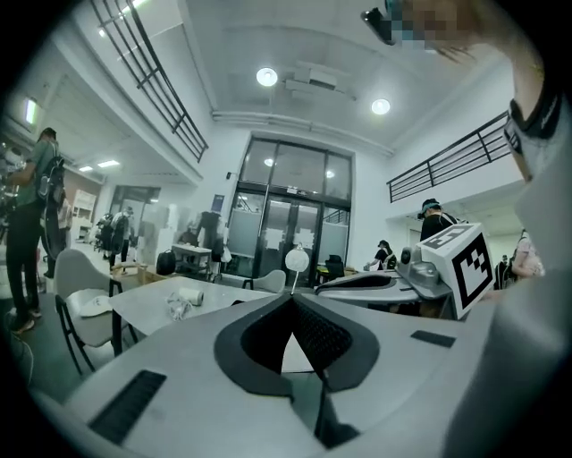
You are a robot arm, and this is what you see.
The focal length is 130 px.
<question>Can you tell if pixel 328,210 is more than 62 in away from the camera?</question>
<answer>Yes.</answer>
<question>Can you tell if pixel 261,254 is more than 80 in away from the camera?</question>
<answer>Yes.</answer>
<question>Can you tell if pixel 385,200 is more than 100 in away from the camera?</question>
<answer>Yes.</answer>
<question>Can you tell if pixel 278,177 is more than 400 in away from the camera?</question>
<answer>No.</answer>
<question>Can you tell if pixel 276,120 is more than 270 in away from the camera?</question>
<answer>No.</answer>
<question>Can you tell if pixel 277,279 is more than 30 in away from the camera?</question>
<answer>Yes.</answer>
